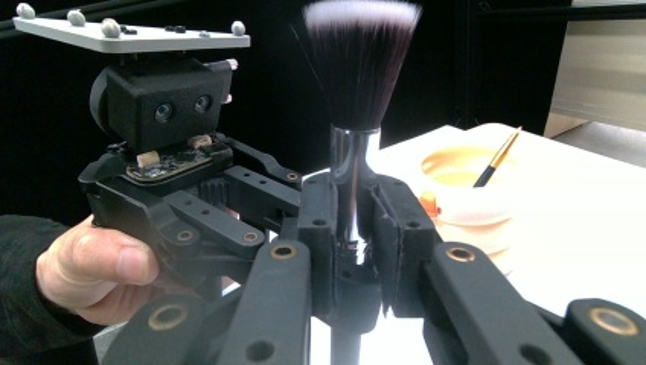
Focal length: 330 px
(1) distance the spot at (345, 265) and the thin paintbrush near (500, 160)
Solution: 25.2 centimeters
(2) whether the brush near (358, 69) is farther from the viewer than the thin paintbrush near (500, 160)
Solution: no
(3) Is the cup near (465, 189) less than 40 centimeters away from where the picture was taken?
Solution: yes
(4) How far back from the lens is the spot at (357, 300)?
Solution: 8.7 centimeters
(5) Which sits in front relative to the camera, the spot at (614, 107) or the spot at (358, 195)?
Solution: the spot at (358, 195)
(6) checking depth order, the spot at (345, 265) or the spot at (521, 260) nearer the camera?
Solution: the spot at (345, 265)
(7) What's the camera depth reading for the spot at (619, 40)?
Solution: 121.8 centimeters
